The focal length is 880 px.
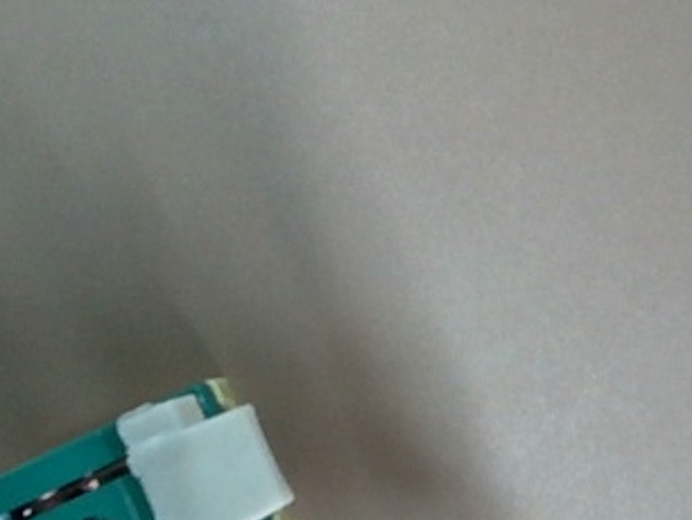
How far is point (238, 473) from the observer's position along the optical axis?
180mm

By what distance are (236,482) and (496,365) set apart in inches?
3.29

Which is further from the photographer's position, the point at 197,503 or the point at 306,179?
the point at 306,179

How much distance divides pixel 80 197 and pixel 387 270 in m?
0.083

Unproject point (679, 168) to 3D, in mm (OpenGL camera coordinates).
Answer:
(92, 25, -235)

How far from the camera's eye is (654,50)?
239 millimetres

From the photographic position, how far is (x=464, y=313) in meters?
0.234

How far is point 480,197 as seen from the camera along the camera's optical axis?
237mm

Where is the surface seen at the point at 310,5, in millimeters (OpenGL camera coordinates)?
(-9, 69, -244)

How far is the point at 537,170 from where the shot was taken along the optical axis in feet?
0.777

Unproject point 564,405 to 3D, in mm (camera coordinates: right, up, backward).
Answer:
(59, -39, -230)

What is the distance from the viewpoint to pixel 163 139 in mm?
242

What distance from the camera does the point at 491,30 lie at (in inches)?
9.50

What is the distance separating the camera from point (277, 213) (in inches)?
9.40

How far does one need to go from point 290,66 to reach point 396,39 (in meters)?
0.030

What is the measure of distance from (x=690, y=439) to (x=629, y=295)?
0.043 metres

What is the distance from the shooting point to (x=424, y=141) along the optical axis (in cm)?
23.9

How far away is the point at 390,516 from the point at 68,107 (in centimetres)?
13.8

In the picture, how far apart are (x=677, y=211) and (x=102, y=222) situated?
155mm

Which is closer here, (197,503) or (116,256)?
(197,503)
